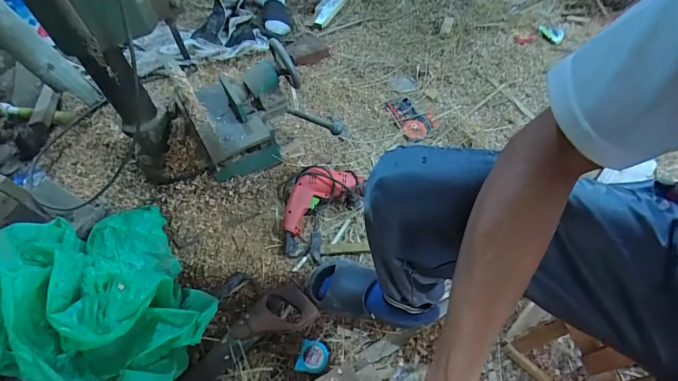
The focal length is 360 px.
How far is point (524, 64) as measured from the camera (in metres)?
1.181

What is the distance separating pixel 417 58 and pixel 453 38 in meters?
0.161

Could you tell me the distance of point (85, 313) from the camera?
1.753 ft

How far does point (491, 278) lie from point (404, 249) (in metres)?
0.098

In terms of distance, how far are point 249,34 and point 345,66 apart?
363 millimetres

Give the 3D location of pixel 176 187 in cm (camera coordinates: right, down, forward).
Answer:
(-36.9, -0.7, 82.6)

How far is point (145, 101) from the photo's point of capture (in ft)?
2.368

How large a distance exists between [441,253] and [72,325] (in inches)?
20.14

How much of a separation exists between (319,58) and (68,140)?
2.549 ft

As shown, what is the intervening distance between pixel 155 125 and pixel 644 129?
757 mm

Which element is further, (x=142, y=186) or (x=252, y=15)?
(x=252, y=15)

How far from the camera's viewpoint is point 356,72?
1.194m

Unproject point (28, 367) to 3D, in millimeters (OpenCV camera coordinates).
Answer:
(-413, 236, 485)

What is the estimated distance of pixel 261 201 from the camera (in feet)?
2.808

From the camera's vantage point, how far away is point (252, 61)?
122.0 centimetres

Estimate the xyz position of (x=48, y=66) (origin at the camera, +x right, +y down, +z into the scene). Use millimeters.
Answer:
(-711, -305, 892)

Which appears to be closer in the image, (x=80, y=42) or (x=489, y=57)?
(x=80, y=42)

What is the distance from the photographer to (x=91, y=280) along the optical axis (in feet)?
1.887

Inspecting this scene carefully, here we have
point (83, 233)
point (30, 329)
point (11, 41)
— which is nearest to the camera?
point (30, 329)

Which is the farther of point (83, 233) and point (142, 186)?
point (142, 186)

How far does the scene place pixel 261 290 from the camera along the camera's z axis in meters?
0.761

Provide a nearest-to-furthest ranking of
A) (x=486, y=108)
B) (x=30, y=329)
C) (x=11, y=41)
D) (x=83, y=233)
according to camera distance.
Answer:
(x=30, y=329), (x=83, y=233), (x=11, y=41), (x=486, y=108)

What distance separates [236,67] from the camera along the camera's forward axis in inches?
47.27
